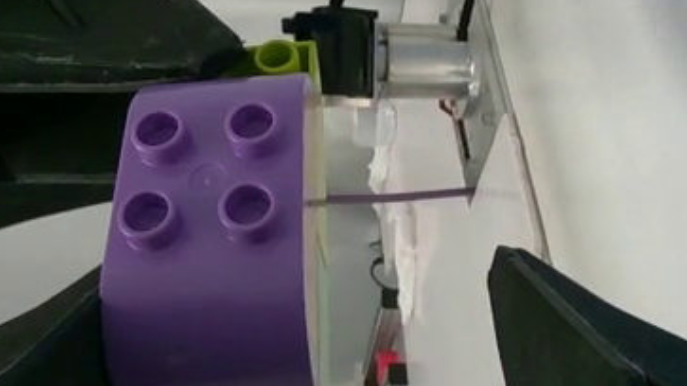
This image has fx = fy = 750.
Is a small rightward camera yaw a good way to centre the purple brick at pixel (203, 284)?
No

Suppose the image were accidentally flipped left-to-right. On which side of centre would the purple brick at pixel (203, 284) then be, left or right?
Right

